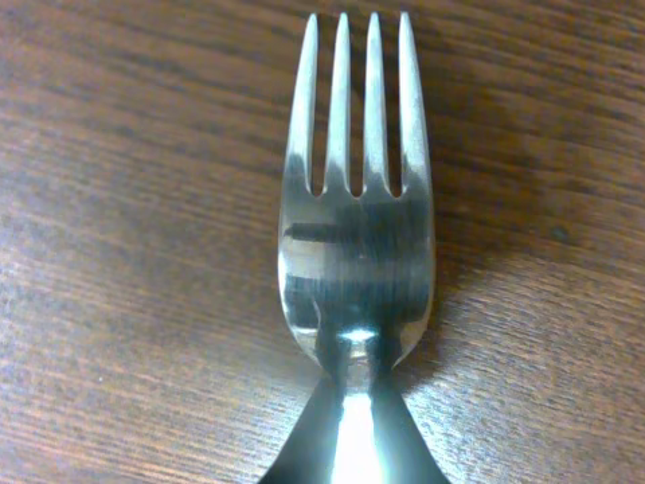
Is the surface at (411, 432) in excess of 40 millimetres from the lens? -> Yes
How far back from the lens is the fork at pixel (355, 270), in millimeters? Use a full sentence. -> The distance from the camera to the fork at pixel (355, 270) is 78 millimetres.
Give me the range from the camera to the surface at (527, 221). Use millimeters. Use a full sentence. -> The surface at (527, 221) sits 85 millimetres from the camera.
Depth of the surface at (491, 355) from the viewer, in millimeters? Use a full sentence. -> The z-distance from the camera to the surface at (491, 355) is 92 millimetres.
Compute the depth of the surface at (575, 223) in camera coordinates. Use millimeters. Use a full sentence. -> Measured from the camera, the surface at (575, 223) is 84 millimetres away.
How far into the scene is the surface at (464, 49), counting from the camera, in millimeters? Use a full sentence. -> The estimated depth of the surface at (464, 49) from the camera is 79 millimetres.
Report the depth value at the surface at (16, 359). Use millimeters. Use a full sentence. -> The distance between the lens and the surface at (16, 359) is 103 millimetres.
